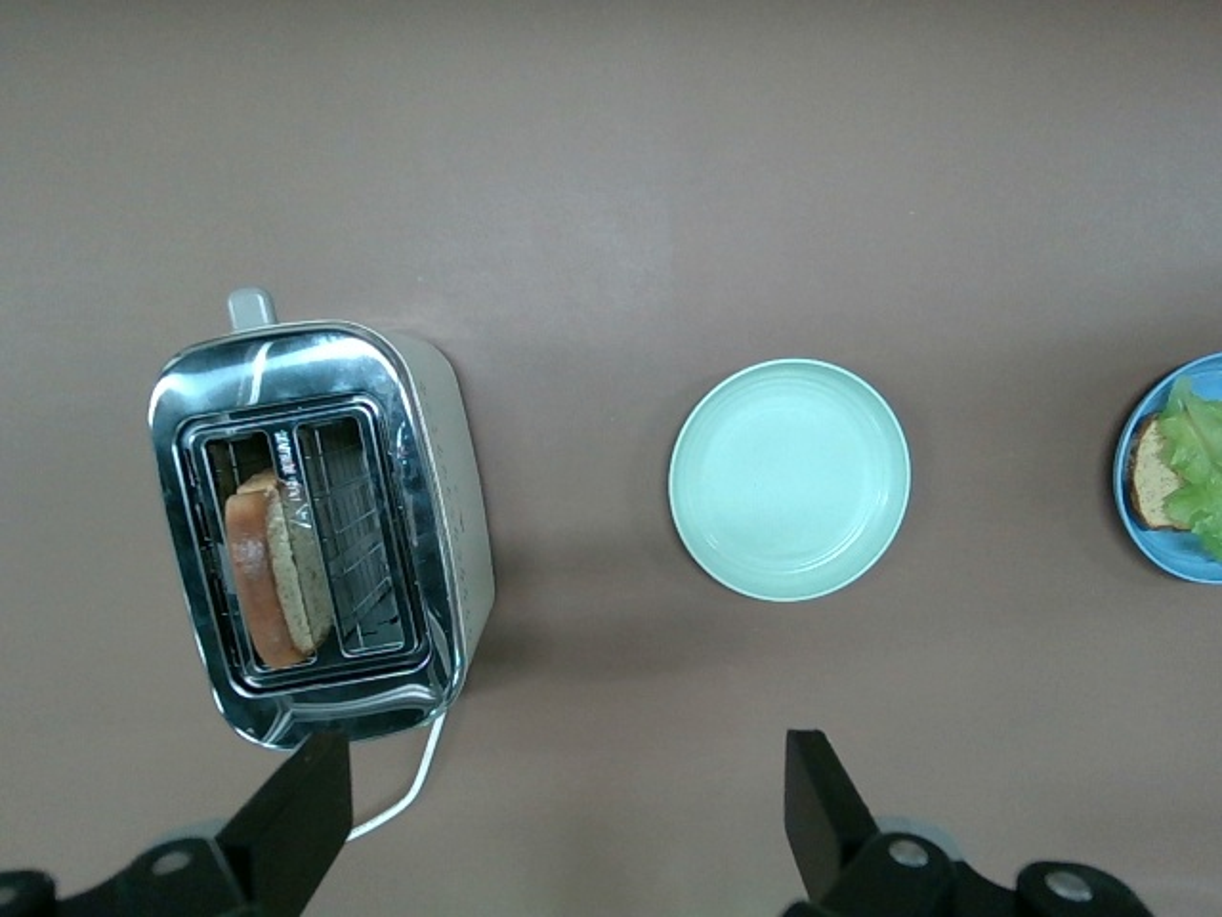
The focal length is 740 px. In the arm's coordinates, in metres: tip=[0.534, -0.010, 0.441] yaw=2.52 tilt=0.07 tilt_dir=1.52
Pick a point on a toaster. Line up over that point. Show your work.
Toaster: pixel (442, 499)
Going straight down, the gripper lands at: (582, 460)
Offset right in the image ~ -0.083 m
Offset up in the image ~ 0.004 m
Image right, in the arm's axes = (cos(yaw), sin(yaw)) = (cos(2.52), sin(2.52)) = (-0.813, 0.582)
Image up, in the arm's axes = (-sin(yaw), cos(yaw)) = (-0.582, -0.813)
Move = offset right * image right + offset up * image up = -0.083 * (-0.813, 0.582) + 0.004 * (-0.582, -0.813) = (0.065, -0.052) m
Target = tip + move = (0.534, -0.010) + (0.065, -0.052) = (0.599, -0.062) m
Length of the move = sqrt(0.065**2 + (-0.052)**2) = 0.083 m
Lined up before moving (within 0.02 m)? 0.083 >= 0.02, so no
